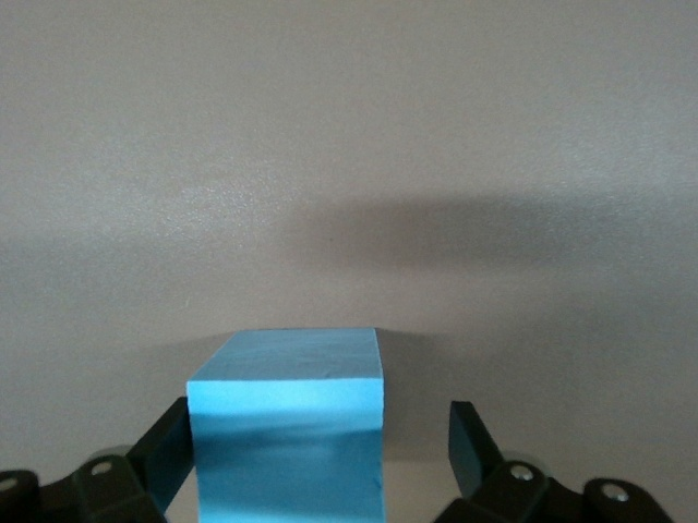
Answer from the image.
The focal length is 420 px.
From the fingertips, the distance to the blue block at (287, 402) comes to 2 in.
